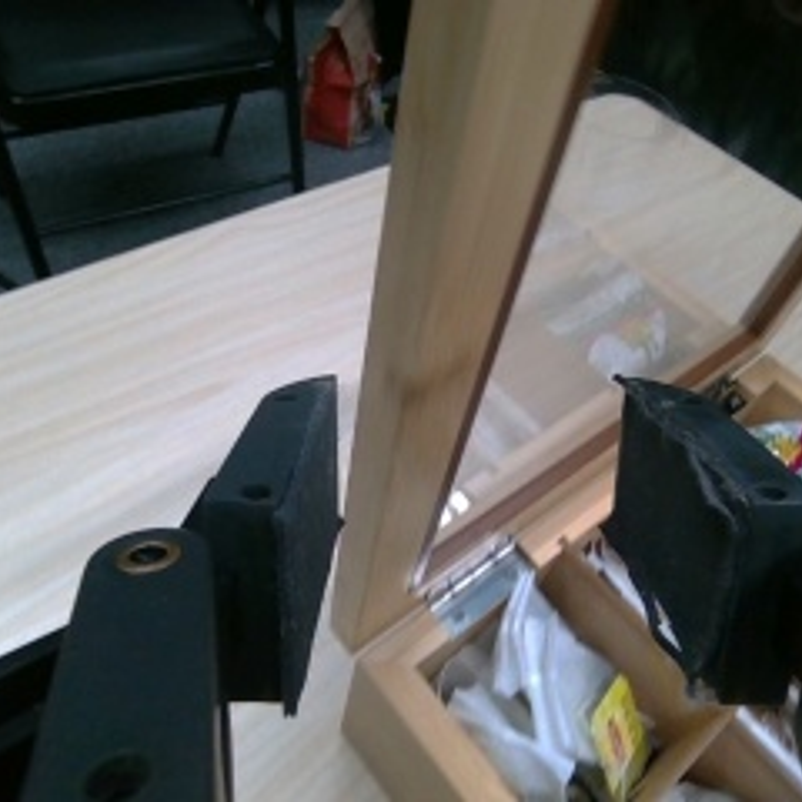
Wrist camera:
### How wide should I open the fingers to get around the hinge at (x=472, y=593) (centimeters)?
Somewhere near 1.7 cm.

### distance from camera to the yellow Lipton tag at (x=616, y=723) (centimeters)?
Its depth is about 22.1 cm.

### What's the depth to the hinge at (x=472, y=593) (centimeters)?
Estimated at 23.0 cm.

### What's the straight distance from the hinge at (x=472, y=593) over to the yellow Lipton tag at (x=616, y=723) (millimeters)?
58 mm

